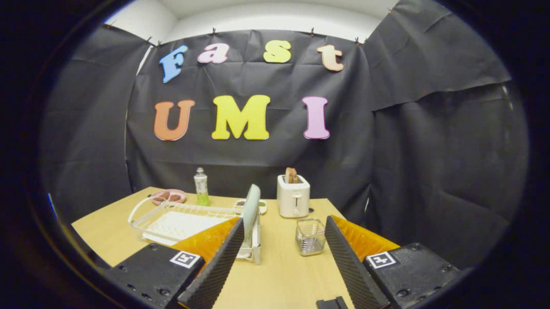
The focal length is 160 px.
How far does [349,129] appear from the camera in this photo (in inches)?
39.36

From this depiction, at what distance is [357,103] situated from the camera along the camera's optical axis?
99.2cm

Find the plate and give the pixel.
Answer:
(250, 208)

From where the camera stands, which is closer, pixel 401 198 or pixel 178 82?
pixel 401 198

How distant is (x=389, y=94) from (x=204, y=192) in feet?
4.017

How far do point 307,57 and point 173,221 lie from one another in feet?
4.401

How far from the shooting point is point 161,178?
93.0 centimetres

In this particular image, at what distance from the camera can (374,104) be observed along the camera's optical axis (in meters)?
0.949

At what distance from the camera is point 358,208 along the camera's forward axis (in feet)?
3.318

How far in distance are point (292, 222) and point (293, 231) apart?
0.083 metres

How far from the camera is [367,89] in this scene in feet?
3.228

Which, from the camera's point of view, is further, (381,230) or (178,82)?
(178,82)

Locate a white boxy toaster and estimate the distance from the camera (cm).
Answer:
(292, 195), 63.7 cm

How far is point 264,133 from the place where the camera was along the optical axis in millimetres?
976

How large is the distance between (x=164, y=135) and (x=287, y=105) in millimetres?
856

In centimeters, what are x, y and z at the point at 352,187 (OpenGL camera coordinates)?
(51.9, -25.6, -100.1)

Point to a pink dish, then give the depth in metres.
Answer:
[168, 195], 0.754 metres

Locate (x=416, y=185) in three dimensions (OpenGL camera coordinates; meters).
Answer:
(0.664, -0.169, -0.546)

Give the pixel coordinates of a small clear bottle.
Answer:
[201, 187]

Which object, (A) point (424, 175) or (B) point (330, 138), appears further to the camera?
(B) point (330, 138)

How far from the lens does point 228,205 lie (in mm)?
758

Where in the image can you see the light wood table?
(272, 284)
